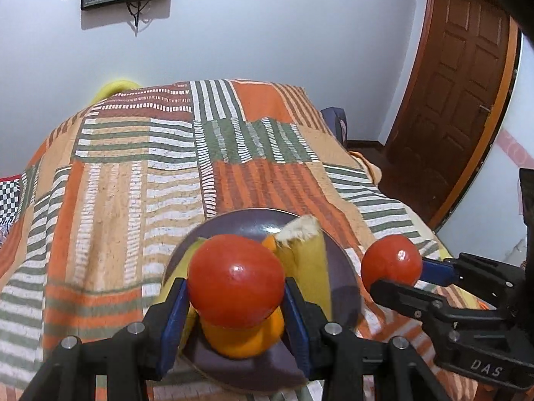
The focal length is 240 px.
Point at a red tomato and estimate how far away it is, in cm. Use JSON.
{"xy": [236, 279], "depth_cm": 9.7}
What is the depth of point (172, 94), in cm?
42.2
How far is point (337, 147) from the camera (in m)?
0.470
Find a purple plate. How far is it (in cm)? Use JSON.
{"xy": [272, 371], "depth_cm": 16.9}
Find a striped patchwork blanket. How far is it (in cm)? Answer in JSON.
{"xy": [64, 248], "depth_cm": 19.5}
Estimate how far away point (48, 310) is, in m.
0.149
